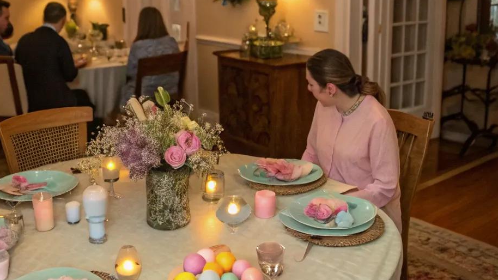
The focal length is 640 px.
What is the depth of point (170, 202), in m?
1.88
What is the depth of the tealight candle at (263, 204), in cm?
196.6
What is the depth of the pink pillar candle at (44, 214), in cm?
190.1
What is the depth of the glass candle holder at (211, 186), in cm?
210.4
